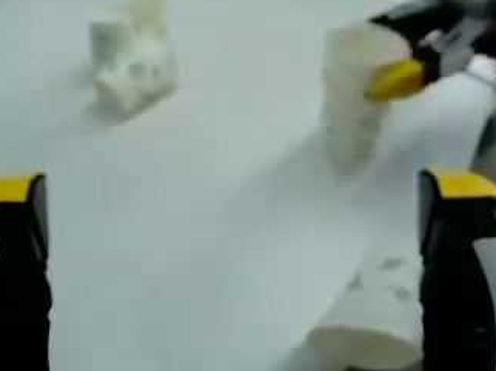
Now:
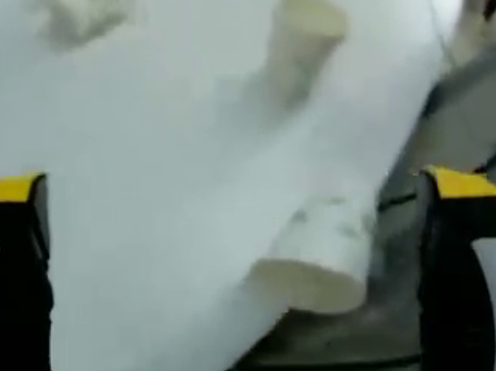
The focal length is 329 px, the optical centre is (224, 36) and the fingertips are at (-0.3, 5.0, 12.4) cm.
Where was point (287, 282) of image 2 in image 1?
[344, 346]
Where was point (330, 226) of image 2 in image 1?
[385, 289]
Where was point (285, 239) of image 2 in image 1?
[342, 305]
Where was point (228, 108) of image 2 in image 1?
[282, 176]
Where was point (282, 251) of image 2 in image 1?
[338, 318]
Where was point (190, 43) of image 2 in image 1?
[238, 111]
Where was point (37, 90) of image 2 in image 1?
[86, 167]
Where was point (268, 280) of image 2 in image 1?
[326, 346]
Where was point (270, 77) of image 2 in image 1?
[322, 139]
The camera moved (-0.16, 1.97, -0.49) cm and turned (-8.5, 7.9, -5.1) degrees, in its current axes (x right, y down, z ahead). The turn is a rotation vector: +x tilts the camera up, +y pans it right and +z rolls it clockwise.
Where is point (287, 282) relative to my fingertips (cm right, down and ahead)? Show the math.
In image 1: (344, 346)
Lens distortion: too large to triangulate
Depth by eye ≈ 16.5 cm
Right of the camera ≈ 4.0 cm
Down from the camera ≈ 15.8 cm
From the fingertips = (right, down, depth) - fingertips = (4.0, 15.8, 16.5) - (-0.3, 5.0, 12.4) = (4.3, 10.8, 4.1) cm
Between the fingers? no
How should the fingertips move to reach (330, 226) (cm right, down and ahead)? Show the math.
In image 1: (385, 289)
Lens distortion: too large to triangulate
Depth by eye ≈ 16.6 cm
Right of the camera ≈ 6.3 cm
Down from the camera ≈ 11.3 cm
From the fingertips = (right, down, depth) - fingertips = (6.3, 11.3, 16.6) - (-0.3, 5.0, 12.4) = (6.6, 6.3, 4.2) cm
Between the fingers? no
